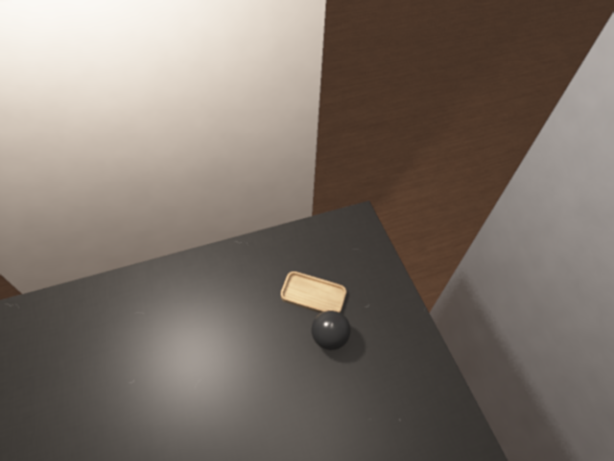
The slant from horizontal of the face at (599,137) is 90°.
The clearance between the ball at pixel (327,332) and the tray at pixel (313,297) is 10 mm.
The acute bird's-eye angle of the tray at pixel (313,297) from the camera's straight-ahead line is 75°.
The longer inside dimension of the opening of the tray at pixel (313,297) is 91 mm.
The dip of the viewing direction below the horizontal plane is 56°.
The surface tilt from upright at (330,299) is 90°.
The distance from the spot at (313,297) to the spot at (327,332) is 94 mm.
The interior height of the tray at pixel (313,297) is 8 mm.
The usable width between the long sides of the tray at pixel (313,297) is 46 mm.
